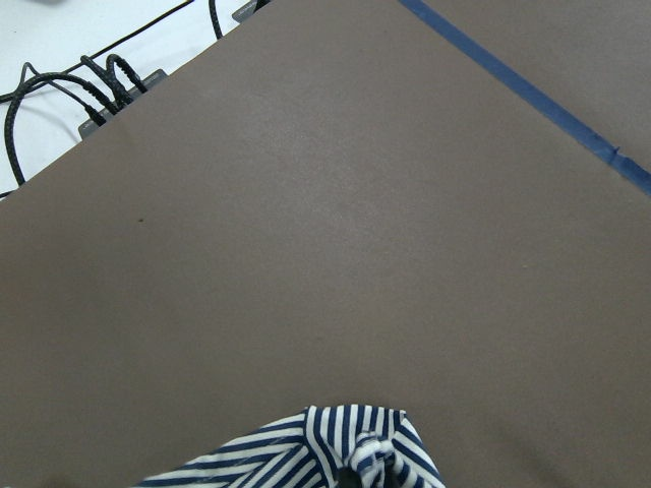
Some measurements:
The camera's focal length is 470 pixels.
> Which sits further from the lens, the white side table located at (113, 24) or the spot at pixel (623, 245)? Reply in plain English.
Given the spot at pixel (623, 245) and the white side table located at (113, 24), the farther one from the lens is the white side table located at (113, 24).
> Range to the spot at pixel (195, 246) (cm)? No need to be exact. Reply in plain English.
The spot at pixel (195, 246) lies at roughly 26cm from the camera.
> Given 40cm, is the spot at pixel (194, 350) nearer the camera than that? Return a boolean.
True
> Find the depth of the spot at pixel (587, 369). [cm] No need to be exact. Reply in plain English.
From the viewpoint of this photo, the spot at pixel (587, 369) is 21cm away.
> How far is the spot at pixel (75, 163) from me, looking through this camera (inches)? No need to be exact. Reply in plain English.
The estimated depth of the spot at pixel (75, 163) from the camera is 12in.
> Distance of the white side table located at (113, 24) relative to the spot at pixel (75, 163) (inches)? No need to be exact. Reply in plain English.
Measured in 3D, the distance from the spot at pixel (75, 163) to the white side table located at (113, 24) is 9in.
